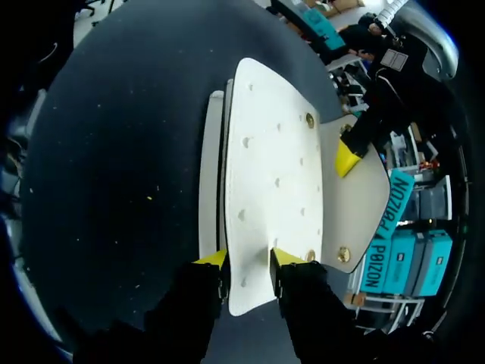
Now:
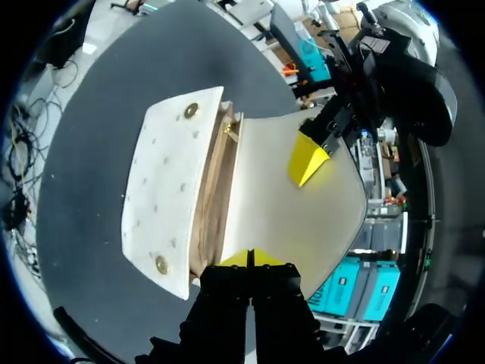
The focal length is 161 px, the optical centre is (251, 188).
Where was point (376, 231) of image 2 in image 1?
[423, 199]
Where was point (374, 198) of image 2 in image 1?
[409, 165]
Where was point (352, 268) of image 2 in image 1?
[407, 242]
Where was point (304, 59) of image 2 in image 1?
[315, 29]
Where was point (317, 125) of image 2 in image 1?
moved
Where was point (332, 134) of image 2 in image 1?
moved
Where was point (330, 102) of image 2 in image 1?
moved
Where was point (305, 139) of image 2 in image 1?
moved
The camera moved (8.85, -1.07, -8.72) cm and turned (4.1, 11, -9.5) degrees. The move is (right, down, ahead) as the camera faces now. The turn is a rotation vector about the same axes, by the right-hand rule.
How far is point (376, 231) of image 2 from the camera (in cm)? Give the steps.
In image 1: (423, 199)
Lens distortion: too large to triangulate
Estimated depth ~ 87.4 cm
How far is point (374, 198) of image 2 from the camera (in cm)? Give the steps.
In image 1: (409, 165)
Lens distortion: too large to triangulate
Estimated depth ~ 205.0 cm
